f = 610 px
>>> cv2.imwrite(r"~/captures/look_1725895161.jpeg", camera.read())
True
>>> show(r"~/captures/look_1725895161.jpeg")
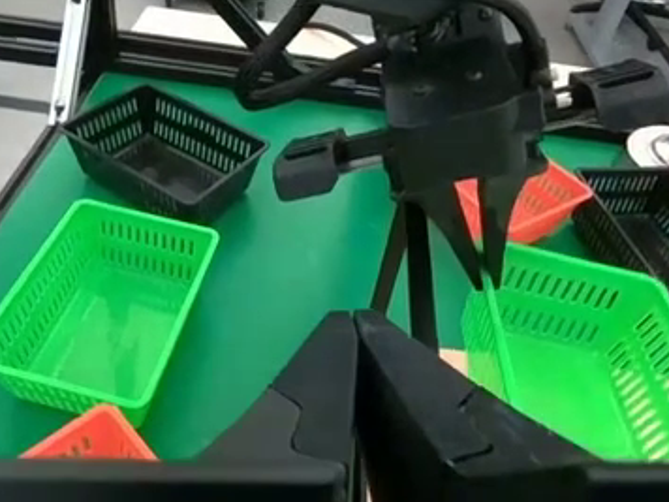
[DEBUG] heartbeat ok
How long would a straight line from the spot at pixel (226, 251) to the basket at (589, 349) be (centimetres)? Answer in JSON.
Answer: {"answer_cm": 28.9}
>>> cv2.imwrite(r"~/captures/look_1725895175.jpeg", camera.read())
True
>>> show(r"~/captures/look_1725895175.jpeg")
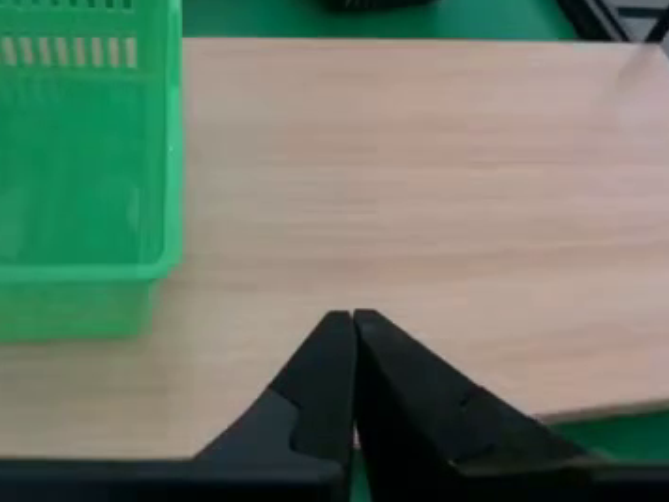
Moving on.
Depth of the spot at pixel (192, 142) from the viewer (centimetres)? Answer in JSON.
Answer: {"answer_cm": 25.1}
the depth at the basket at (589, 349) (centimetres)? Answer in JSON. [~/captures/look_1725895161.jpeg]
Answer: {"answer_cm": 44.8}
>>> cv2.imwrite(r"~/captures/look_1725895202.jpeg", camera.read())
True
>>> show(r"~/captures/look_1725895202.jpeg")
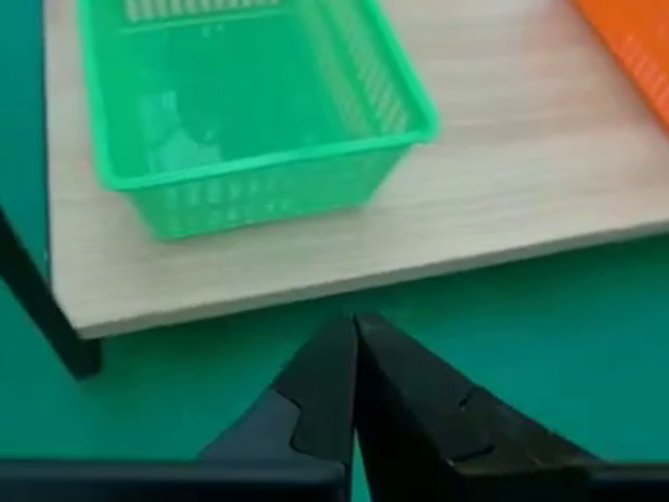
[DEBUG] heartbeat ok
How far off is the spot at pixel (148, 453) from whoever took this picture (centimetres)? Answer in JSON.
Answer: {"answer_cm": 23.9}
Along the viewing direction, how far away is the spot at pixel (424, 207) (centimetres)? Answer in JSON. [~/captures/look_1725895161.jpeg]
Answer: {"answer_cm": 30.7}
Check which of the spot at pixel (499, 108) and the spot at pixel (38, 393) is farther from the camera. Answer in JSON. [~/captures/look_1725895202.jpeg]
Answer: {"answer": "spot at pixel (499, 108)"}
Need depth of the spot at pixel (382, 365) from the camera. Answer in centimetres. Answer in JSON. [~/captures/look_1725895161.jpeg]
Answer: {"answer_cm": 8.3}
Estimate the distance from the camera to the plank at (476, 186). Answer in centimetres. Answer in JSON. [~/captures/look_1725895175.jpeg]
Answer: {"answer_cm": 26.5}
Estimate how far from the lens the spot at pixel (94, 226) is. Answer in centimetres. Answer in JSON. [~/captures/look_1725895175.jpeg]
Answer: {"answer_cm": 21.9}
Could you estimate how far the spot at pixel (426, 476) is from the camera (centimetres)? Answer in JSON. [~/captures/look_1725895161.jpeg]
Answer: {"answer_cm": 6.7}
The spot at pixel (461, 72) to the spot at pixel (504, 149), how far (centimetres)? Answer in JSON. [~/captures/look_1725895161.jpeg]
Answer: {"answer_cm": 3.6}
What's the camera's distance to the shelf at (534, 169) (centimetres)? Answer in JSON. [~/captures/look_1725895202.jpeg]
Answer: {"answer_cm": 28.6}
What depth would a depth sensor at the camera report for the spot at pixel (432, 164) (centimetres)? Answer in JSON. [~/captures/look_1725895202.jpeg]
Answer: {"answer_cm": 28.0}
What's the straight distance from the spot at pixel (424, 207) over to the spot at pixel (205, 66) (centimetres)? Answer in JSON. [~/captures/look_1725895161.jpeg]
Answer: {"answer_cm": 48.6}
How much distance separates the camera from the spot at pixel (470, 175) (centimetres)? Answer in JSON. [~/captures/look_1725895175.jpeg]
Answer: {"answer_cm": 26.8}
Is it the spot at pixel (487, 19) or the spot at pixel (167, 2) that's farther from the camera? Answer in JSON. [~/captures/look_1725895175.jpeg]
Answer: {"answer": "spot at pixel (487, 19)"}
